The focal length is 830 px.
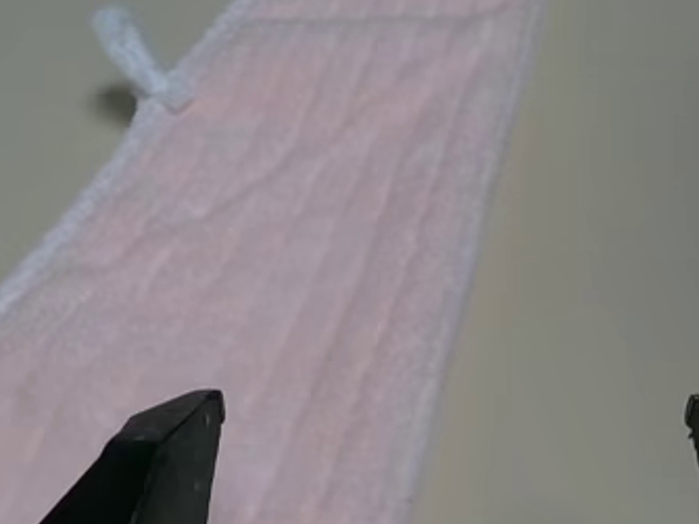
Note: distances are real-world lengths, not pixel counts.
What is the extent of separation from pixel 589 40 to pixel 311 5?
0.111 metres

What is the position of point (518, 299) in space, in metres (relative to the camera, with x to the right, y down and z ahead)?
(0.046, 0.010, 0.221)

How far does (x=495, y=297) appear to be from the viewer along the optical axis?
22.1cm

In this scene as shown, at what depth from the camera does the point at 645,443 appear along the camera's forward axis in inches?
7.35

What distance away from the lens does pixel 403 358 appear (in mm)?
206

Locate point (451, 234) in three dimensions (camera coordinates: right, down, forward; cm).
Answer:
(3.0, -0.7, 23.9)

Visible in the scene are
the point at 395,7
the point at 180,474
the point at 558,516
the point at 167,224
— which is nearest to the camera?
the point at 180,474

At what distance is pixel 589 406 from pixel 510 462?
0.026m

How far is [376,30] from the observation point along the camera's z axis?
1.065 ft

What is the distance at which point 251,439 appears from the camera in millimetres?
189

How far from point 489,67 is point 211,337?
0.510ft

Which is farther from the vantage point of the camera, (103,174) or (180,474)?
(103,174)

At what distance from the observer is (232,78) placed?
30.2 cm

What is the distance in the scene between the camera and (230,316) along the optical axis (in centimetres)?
21.7

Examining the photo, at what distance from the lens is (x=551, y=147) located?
27.0 cm

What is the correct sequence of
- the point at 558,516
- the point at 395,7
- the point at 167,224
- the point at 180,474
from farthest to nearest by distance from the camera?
the point at 395,7
the point at 167,224
the point at 558,516
the point at 180,474

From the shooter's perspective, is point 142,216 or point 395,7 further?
point 395,7

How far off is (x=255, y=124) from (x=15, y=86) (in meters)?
0.092

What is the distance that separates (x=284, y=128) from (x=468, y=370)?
0.377 feet

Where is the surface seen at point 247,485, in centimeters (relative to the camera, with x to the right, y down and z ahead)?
(-2.3, 5.0, 18.1)

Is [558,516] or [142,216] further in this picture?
[142,216]

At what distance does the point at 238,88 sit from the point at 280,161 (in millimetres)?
46

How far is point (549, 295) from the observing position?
0.727 ft
